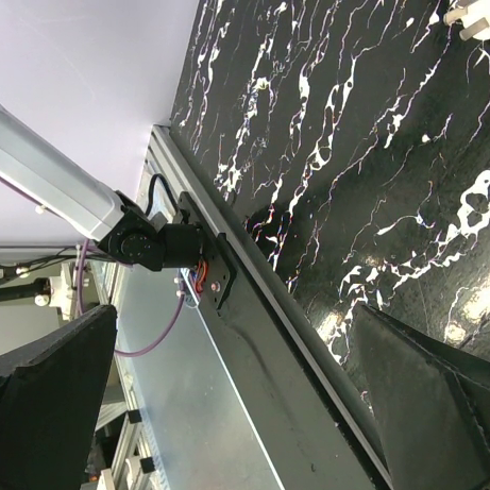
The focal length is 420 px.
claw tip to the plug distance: 236 millimeters
